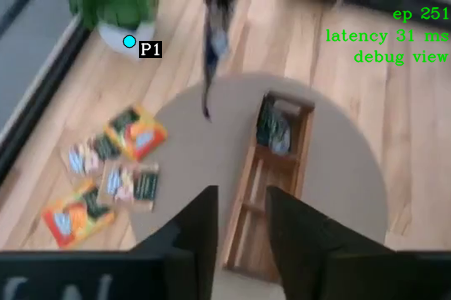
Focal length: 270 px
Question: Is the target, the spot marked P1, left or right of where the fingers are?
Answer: left

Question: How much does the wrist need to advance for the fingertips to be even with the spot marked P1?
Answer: roughly 34.0 cm

